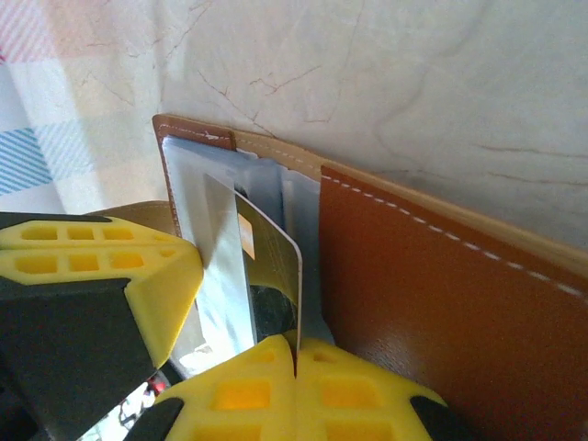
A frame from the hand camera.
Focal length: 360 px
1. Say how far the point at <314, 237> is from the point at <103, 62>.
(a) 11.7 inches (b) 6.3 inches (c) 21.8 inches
(b)
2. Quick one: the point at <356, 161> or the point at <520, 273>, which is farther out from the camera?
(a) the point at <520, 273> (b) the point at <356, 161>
(b)
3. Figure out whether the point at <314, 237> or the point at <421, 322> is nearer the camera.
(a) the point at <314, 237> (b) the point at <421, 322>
(b)
